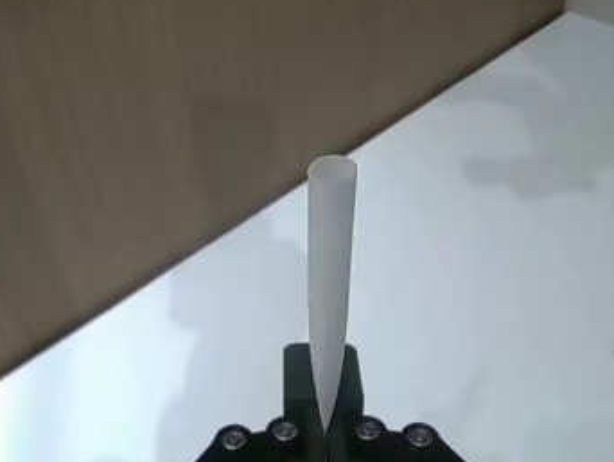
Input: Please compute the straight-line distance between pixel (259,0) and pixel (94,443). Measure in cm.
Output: Approximately 25.6 centimeters.
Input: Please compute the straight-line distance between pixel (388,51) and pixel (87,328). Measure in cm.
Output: Approximately 28.1 centimeters.
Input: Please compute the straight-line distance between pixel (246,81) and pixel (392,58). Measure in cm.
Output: Approximately 14.5 centimeters.
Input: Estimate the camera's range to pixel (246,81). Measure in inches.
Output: Approximately 16.4 inches.
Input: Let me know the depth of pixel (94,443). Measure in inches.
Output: Approximately 14.6 inches.
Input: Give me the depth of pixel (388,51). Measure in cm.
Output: Approximately 50.8 centimeters.
